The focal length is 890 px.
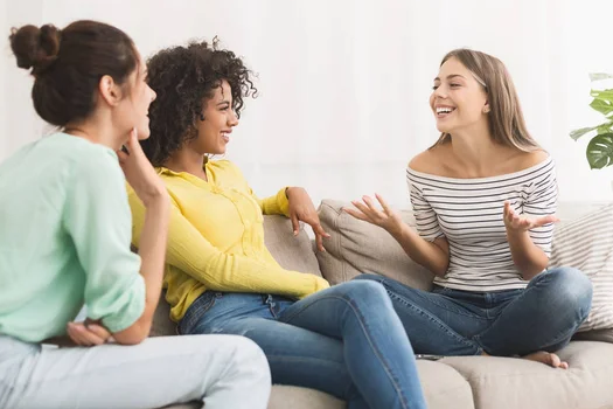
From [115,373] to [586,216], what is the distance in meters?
1.55

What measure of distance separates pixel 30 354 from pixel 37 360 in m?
0.02

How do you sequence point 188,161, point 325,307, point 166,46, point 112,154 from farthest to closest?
point 166,46 → point 188,161 → point 325,307 → point 112,154

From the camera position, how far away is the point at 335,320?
6.22ft

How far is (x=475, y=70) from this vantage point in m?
2.54

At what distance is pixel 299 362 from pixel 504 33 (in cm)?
201

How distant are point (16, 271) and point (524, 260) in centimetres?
137

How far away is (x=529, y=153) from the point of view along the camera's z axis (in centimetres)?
249

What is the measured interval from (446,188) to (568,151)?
1.20 m

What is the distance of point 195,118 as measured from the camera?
2.26m

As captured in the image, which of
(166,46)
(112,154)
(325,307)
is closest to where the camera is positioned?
(112,154)

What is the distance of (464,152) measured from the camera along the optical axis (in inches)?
100

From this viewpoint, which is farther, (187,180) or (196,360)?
(187,180)

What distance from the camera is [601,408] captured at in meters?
2.23

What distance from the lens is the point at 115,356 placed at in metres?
1.61

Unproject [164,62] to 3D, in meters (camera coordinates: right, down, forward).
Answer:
(-0.37, -0.37, 2.32)

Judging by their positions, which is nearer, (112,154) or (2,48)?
(112,154)

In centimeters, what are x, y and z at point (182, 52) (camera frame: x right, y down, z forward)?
(-32, -40, 232)

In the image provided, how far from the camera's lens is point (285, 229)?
257 centimetres

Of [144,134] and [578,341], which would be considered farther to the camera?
[578,341]

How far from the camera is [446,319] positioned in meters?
2.37

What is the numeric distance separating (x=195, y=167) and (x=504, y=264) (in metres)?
0.89

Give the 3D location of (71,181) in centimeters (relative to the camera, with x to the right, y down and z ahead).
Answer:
(-41, -4, 155)
